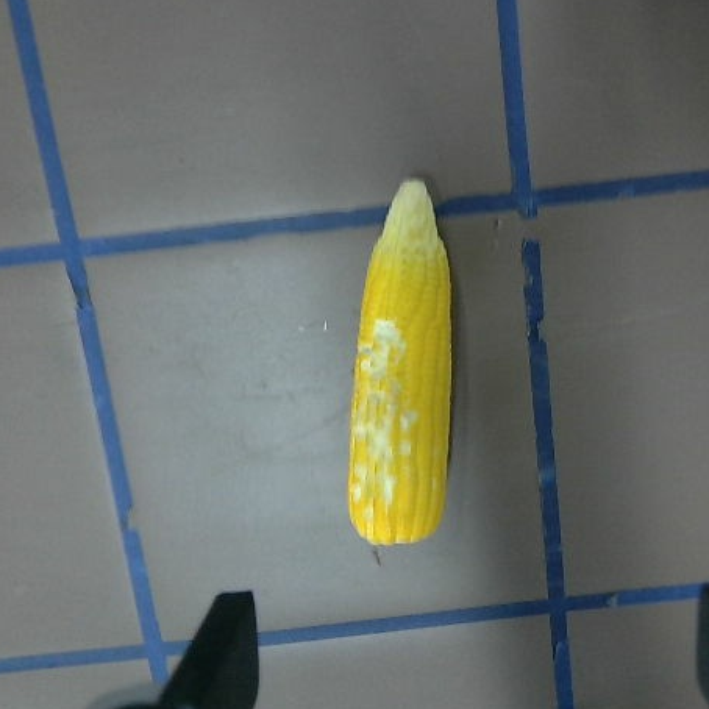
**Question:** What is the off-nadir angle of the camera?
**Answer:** approximately 15 deg

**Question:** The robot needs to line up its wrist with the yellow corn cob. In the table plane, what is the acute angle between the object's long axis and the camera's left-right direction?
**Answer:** approximately 90 deg

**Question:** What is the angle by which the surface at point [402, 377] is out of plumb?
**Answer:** approximately 79 deg

